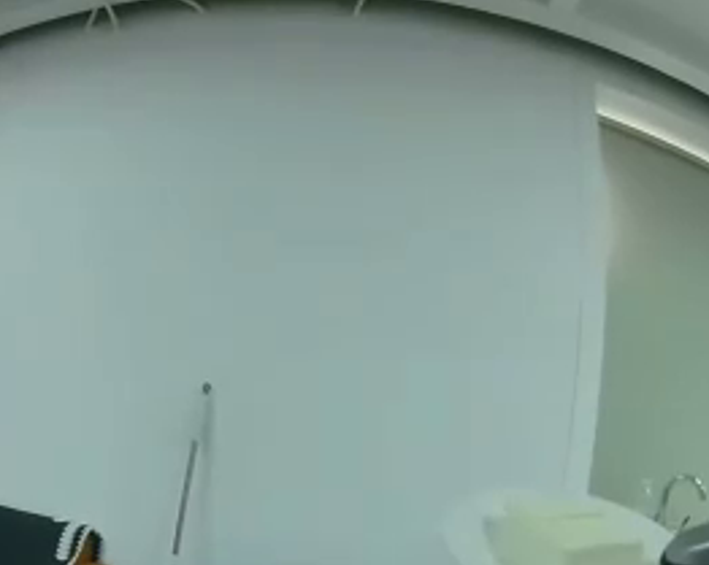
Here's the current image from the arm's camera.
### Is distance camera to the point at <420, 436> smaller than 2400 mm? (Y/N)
Y

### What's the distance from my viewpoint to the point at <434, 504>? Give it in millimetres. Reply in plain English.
Somewhere near 1046 mm.

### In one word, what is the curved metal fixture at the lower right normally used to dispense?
Water

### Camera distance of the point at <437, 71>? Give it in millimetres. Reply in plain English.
About 1546 mm from the camera.

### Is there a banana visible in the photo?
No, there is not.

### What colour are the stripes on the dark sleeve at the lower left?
The stripes on the sleeve are white.

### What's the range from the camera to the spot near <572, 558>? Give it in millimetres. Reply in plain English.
About 156 mm from the camera.

